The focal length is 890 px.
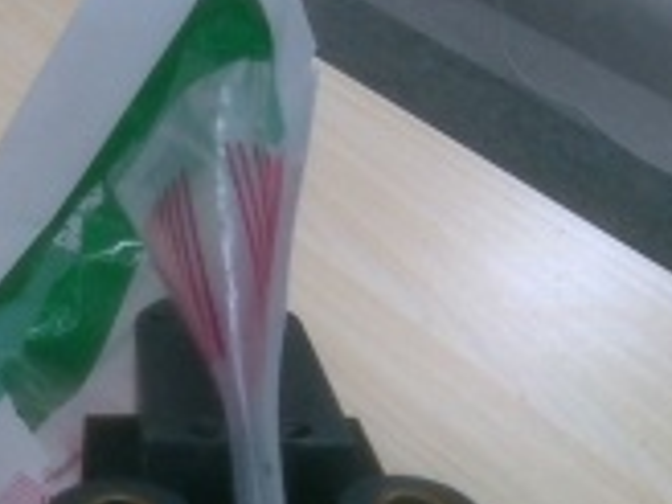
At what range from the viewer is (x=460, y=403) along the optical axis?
1.207 feet

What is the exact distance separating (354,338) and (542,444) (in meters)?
0.08

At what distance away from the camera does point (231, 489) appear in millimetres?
79

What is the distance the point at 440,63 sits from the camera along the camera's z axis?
1590 mm

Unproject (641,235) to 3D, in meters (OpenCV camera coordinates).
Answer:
(0.424, -0.020, 1.423)

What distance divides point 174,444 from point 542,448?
305 millimetres

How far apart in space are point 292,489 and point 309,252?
32.3cm

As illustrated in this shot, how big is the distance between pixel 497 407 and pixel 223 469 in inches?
11.98

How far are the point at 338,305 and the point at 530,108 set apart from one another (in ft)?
4.08

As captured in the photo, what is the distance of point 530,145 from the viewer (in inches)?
59.11

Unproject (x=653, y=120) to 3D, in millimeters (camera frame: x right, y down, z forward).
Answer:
(498, -210, 1621)

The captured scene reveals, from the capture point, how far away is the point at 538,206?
45.9cm

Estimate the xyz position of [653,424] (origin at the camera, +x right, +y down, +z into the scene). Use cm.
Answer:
(12.2, 6.9, 38.7)

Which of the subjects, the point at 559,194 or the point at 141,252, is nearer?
the point at 141,252

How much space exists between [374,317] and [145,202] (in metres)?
0.28

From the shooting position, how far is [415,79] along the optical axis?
5.071 ft

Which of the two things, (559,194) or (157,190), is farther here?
(559,194)

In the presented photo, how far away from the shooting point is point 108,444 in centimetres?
8.3

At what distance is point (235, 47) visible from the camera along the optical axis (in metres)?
0.10

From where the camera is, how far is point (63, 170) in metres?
0.12
